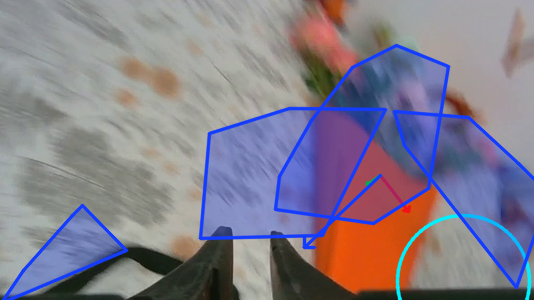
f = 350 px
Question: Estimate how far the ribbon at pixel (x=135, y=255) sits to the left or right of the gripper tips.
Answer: left: 0.127 meters

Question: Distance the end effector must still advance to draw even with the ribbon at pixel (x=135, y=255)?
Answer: 0.112 meters

